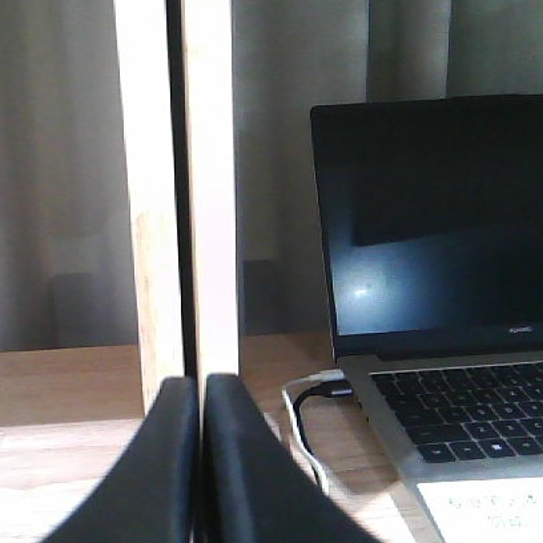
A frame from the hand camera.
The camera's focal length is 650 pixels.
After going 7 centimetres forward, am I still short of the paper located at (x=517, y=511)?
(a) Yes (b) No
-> a
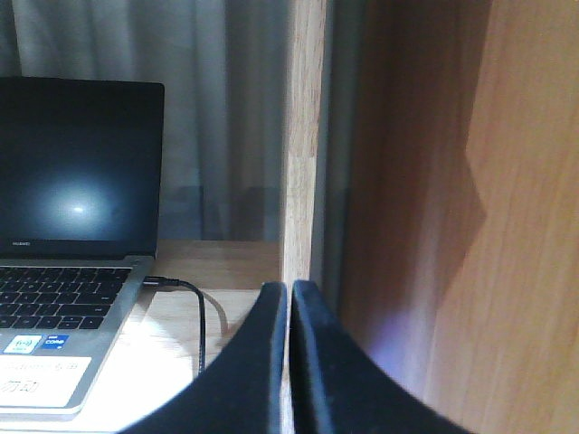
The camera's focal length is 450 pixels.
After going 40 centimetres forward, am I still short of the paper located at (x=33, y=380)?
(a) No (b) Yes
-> a
